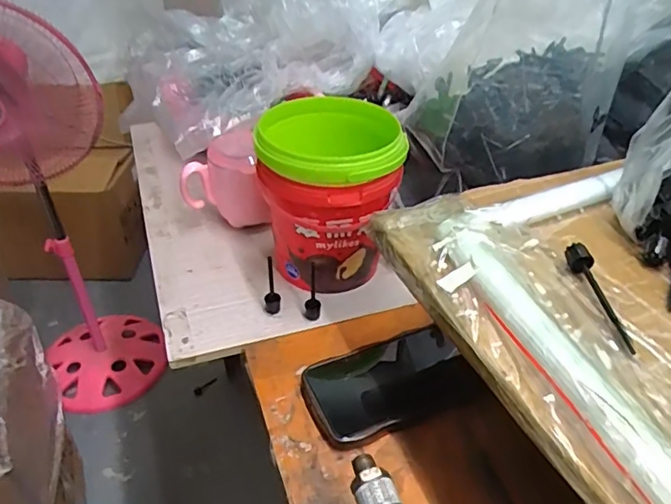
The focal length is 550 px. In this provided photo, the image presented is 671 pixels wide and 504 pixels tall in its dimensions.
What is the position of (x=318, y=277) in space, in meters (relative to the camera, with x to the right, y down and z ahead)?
(-0.016, 0.024, 0.529)

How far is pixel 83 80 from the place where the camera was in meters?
1.01

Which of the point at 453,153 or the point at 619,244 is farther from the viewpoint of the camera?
the point at 453,153

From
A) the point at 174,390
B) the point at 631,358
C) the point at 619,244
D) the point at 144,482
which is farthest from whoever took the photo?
the point at 174,390

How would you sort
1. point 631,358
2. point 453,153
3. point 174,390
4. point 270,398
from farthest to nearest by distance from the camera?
point 174,390 > point 453,153 > point 270,398 > point 631,358

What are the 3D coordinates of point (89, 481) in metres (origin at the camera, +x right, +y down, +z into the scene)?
(-0.509, 0.476, 1.148)

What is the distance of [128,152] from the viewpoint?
1.44m

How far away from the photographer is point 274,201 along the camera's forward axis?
0.49 metres

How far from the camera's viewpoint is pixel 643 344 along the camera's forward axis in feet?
1.02

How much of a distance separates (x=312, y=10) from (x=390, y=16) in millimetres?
117

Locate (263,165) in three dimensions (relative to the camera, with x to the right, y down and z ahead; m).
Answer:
(-0.064, -0.076, 0.490)

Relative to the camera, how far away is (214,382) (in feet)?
4.25

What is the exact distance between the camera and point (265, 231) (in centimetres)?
62.1

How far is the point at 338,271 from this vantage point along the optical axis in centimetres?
52.8

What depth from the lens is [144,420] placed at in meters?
1.26

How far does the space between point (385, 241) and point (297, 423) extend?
15.8 cm

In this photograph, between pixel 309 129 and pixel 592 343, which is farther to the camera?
pixel 309 129

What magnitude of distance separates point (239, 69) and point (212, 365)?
814 mm

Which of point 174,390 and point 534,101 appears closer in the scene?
point 534,101

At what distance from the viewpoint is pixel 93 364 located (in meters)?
1.36

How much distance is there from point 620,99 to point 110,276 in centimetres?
146.8

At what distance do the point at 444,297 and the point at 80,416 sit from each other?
45.34 inches

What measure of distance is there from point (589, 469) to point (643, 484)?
0.02 metres
